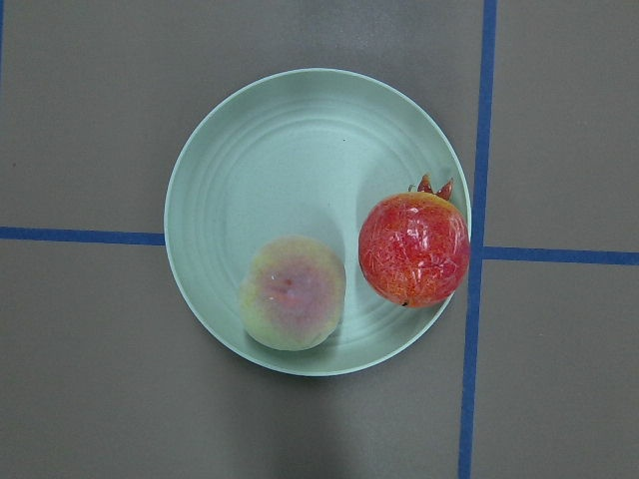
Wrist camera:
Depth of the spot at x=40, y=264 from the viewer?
38.7 cm

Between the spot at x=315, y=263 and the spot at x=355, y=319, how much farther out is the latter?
6.0 cm

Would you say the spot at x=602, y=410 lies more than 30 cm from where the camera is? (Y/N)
Y

